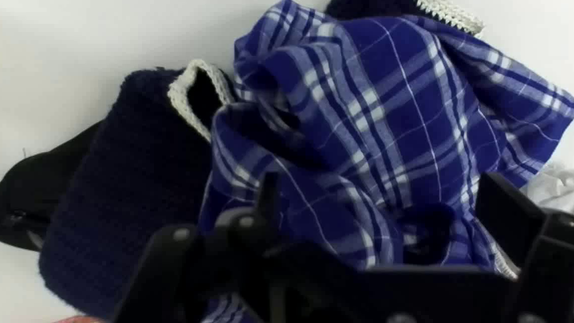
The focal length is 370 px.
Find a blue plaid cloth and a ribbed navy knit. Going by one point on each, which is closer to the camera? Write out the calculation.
Blue plaid cloth: pixel (386, 109), depth ≈ 24.9 cm
Ribbed navy knit: pixel (133, 194), depth ≈ 30.1 cm
Comparison: 24.9 < 30.1
Closer to the camera: blue plaid cloth
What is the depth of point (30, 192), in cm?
33.7
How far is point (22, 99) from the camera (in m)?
0.333
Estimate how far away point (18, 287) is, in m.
0.417
